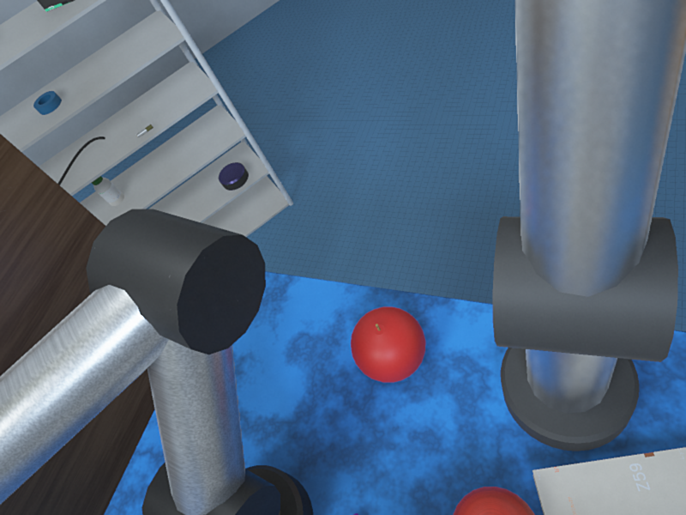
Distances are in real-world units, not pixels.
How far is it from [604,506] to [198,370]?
330 millimetres

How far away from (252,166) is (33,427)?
1.323 m

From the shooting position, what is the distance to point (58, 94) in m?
1.198

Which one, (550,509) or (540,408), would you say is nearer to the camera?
(550,509)

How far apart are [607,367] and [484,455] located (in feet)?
0.515

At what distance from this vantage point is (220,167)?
5.255 ft

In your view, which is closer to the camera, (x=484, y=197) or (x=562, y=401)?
(x=562, y=401)

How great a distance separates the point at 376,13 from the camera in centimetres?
207.5

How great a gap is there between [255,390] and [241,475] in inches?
7.50

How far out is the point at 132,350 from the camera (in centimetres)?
29.9

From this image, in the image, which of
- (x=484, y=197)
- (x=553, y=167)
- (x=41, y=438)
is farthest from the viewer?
(x=484, y=197)

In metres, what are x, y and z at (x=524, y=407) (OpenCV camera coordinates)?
(0.157, 0.129, 0.449)

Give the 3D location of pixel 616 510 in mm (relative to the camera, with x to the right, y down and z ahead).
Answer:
(212, 195, 402)

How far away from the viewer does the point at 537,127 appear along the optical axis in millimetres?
229

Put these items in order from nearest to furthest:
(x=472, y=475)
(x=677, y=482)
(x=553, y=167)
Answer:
(x=553, y=167) < (x=677, y=482) < (x=472, y=475)

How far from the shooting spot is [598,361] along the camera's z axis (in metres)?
0.345

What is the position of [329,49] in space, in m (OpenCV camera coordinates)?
(-0.052, -0.818, 2.042)

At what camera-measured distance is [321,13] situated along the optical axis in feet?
7.221

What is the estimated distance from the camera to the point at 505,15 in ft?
5.989

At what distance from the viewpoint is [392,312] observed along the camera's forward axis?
505 millimetres

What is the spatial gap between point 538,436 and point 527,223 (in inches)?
9.88

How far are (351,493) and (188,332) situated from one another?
287 mm
